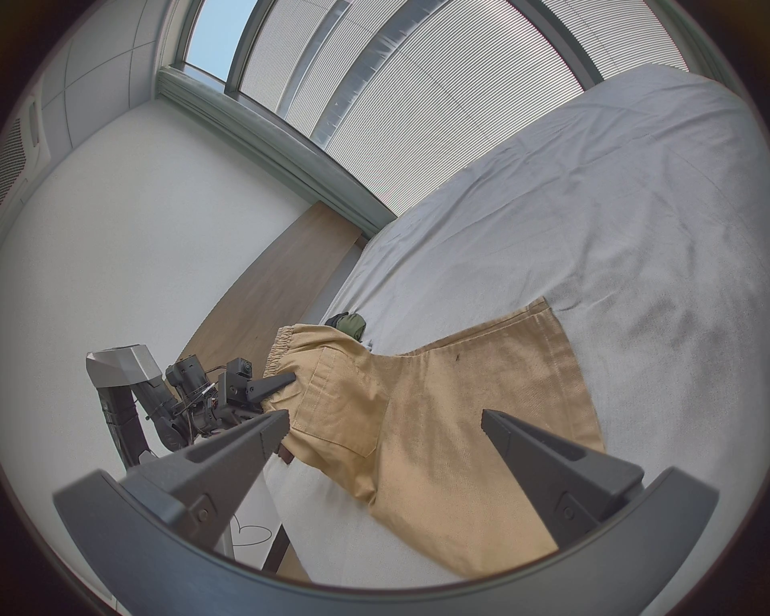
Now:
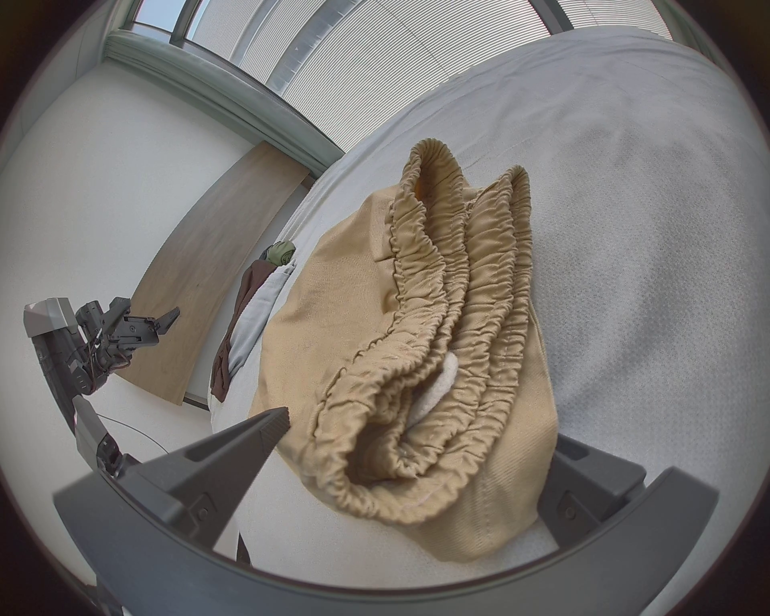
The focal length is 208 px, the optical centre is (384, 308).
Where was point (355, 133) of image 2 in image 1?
[403, 196]
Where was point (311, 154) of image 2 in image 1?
[364, 216]
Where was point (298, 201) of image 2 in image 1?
[354, 262]
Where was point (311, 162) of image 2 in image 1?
[363, 223]
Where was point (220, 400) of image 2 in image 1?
[287, 462]
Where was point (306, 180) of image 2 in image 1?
[359, 240]
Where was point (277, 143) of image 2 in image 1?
[332, 204]
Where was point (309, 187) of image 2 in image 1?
[362, 247]
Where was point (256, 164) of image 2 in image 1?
[313, 224]
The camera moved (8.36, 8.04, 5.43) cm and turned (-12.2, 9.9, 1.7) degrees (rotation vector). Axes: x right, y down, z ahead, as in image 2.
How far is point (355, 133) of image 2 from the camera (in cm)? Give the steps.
In image 1: (403, 196)
Lens distortion: too large to triangulate
Depth: about 100.8 cm
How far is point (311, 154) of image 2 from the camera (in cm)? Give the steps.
In image 1: (364, 216)
Lens distortion: too large to triangulate
Depth: about 107.1 cm
